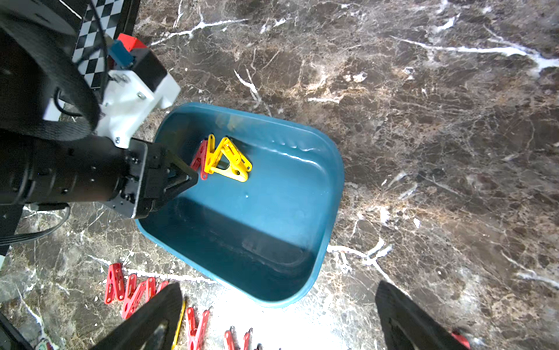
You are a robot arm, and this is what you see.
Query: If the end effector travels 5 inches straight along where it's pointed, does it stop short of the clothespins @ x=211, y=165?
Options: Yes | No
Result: Yes
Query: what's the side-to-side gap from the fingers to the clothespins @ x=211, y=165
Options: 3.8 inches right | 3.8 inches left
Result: 3.8 inches left
